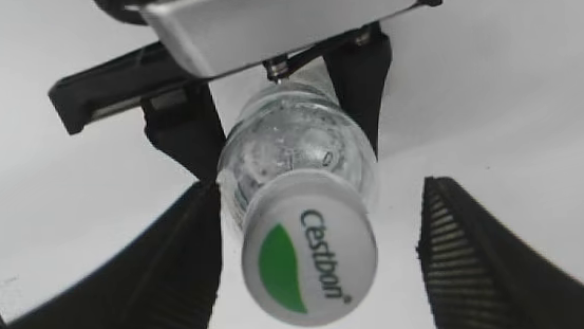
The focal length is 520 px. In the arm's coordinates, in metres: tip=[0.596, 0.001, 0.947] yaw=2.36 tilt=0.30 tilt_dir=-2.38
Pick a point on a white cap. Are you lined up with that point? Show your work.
White cap: at (308, 261)
Spot straight below the gripper: (325, 218)
Error right in the picture ≈ -0.004 m
Error up in the picture ≈ -0.006 m
Picture right, in the arm's axes = (cos(yaw), sin(yaw)) = (cos(2.36), sin(2.36)) = (-0.710, 0.704)
Picture up, in the arm's axes = (-sin(yaw), cos(yaw)) = (-0.704, -0.710)
Move = error right × picture right + error up × picture up = -0.004 × (-0.710, 0.704) + (-0.006) × (-0.704, -0.710) = (0.007, 0.001) m
New position = tip + move = (0.596, 0.001) + (0.007, 0.001) = (0.603, 0.002) m
Distance to move = √(0.007² + 0.001²) = 0.007 m
Lined up (within 0.02 m)? 0.007 < 0.02, so yes
